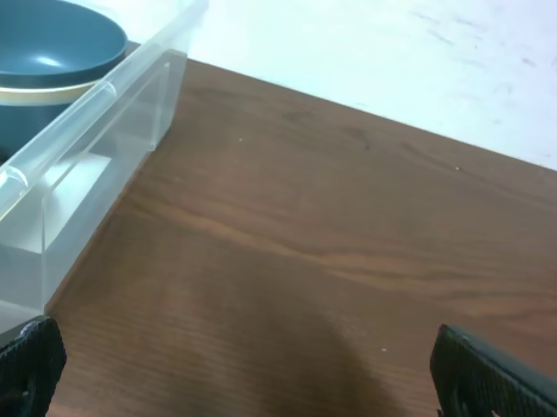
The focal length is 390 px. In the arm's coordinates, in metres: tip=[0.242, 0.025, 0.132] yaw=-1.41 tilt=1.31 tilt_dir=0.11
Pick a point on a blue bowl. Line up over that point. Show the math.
Blue bowl: at (11, 43)
Going straight down, the gripper lands: below the image
Gap right in the image ≈ -0.214 m
Gap up in the image ≈ 0.332 m
Image right, in the arm's axes = (cos(yaw), sin(yaw)) = (cos(-1.41), sin(-1.41)) = (0.160, -0.987)
Image up, in the arm's axes = (-sin(yaw), cos(yaw)) = (0.987, 0.160)
Move = gap right · image right + gap up · image up = -0.214 · (0.160, -0.987) + 0.332 · (0.987, 0.160) = (0.293, 0.264) m
Goal = tip + move = (0.242, 0.025) + (0.293, 0.264) = (0.535, 0.289) m
Length of the move = √(0.293² + 0.264²) = 0.394 m
Already lined up (within 0.02 m)? 0.394 ≥ 0.02, so no
